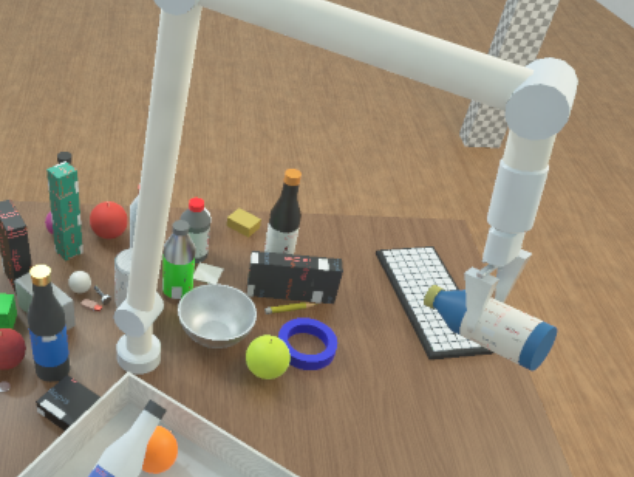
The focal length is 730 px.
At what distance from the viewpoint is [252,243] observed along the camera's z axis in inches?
61.64

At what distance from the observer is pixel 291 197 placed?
1.393 meters

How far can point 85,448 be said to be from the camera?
3.616 ft

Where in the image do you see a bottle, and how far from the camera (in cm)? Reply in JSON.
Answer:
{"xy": [178, 264], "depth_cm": 132.4}

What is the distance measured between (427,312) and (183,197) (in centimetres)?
166.5

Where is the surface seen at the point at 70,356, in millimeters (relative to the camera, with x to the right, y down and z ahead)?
(-435, 208, 1242)

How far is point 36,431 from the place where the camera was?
1.112 metres

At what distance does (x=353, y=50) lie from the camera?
811mm

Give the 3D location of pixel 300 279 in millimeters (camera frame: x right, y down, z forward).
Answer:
(-32, 79, 1417)

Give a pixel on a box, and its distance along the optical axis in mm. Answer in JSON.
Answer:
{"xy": [13, 240], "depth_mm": 1247}

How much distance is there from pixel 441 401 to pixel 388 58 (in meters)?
0.713

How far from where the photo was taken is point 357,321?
1438mm

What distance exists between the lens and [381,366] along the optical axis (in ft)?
4.454

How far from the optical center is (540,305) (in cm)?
276.6
